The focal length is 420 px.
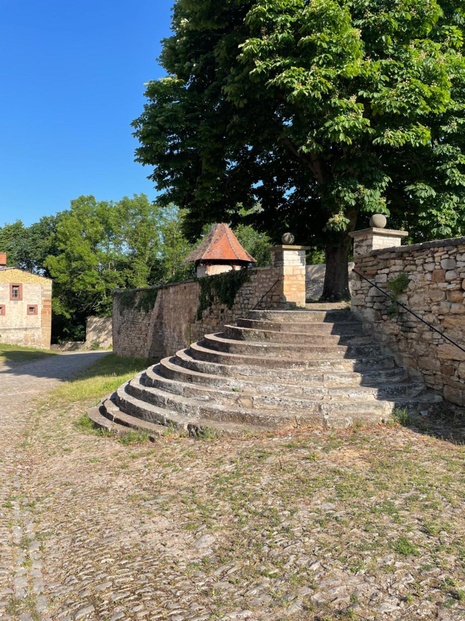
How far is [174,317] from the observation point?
60.7 feet

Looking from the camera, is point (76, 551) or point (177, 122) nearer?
point (76, 551)

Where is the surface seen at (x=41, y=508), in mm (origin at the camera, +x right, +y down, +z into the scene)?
(-2185, 2255, 4848)

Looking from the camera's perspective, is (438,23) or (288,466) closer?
(288,466)

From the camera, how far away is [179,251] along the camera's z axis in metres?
40.2

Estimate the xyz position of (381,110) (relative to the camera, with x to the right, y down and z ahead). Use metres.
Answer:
(3.20, -4.30, 9.13)

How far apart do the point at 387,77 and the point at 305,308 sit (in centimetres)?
549

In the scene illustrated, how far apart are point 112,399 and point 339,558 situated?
6.74 meters

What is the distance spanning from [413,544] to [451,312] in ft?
14.8

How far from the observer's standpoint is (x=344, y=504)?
13.8ft

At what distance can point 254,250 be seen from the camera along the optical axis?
135ft

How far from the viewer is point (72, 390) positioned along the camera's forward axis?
11984 millimetres

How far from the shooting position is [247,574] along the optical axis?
3.32 meters

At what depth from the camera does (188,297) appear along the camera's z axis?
16.9 meters

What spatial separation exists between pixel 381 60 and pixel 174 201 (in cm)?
616

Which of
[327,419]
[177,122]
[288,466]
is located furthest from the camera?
[177,122]

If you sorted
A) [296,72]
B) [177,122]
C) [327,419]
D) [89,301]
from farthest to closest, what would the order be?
[89,301] > [177,122] > [296,72] > [327,419]

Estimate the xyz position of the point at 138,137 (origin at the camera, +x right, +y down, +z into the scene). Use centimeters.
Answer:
(-243, -445, 1091)

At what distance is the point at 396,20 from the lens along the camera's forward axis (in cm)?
969

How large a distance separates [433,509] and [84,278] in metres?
37.5

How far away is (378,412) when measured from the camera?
6543 millimetres

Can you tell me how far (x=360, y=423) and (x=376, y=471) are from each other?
147 cm
